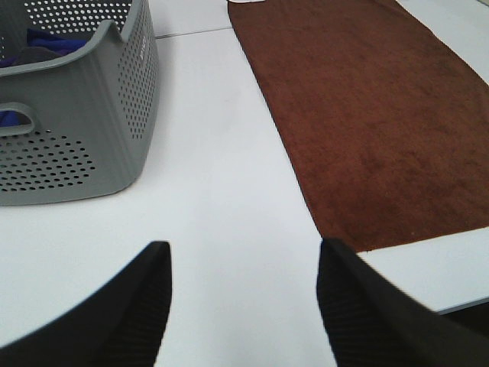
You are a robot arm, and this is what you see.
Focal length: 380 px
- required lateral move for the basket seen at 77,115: Left.
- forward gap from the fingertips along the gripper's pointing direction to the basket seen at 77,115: 0.243m.
